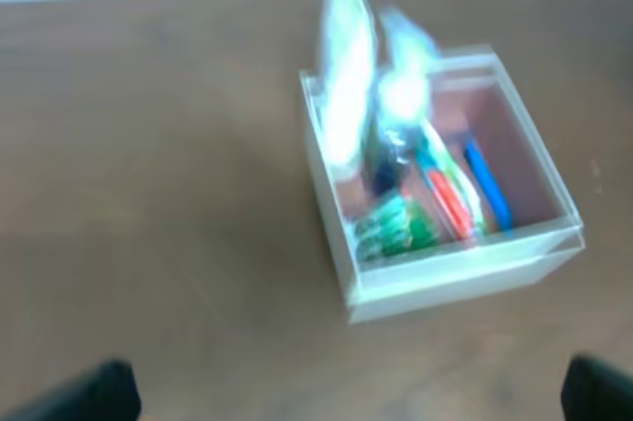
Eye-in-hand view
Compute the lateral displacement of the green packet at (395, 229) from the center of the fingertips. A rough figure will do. About 2 inches to the right, I think.
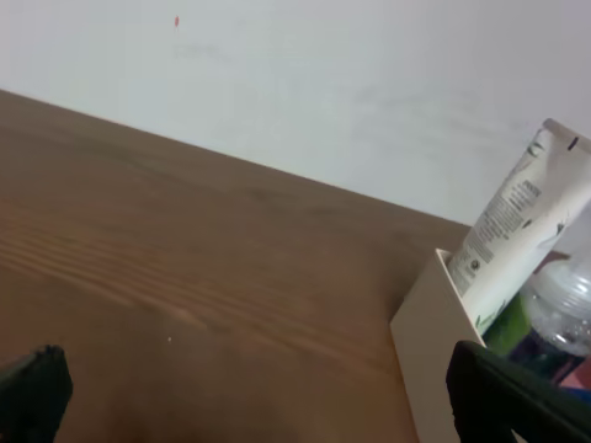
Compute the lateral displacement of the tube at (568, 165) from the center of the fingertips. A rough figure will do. About 8 inches to the right, I think.
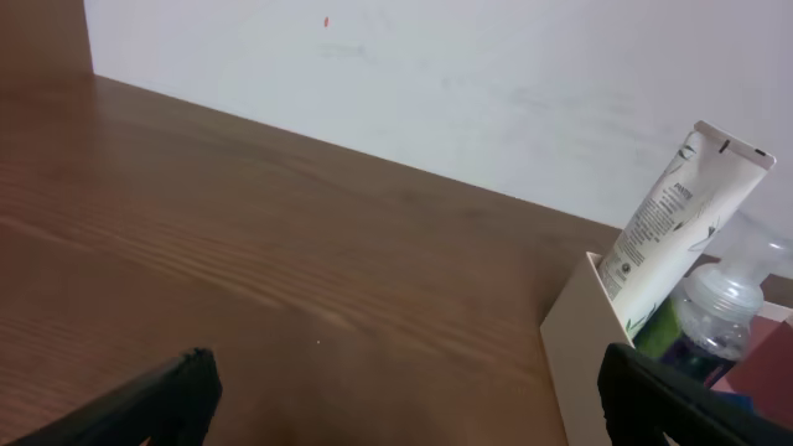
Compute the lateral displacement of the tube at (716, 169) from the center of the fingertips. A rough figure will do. About 8 inches to the right, I think.
